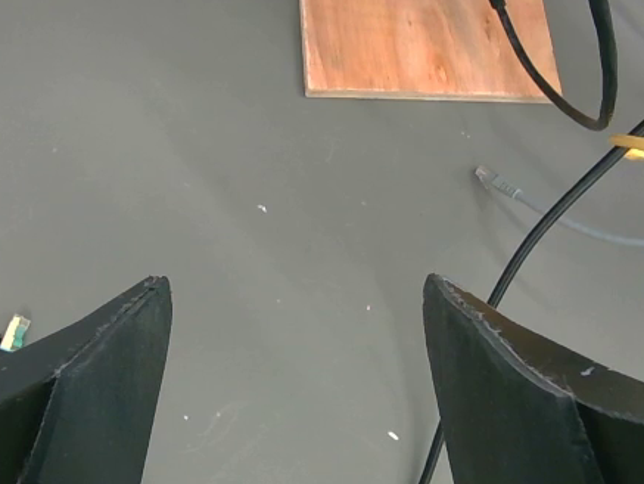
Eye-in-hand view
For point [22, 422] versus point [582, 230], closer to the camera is point [22, 422].
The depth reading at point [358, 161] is 18.0 inches.
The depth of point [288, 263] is 16.7 inches.
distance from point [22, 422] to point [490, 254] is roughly 16.7 inches
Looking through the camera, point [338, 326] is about 16.6 inches away.
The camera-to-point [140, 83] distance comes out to 17.1 inches.
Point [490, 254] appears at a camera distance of 18.1 inches.
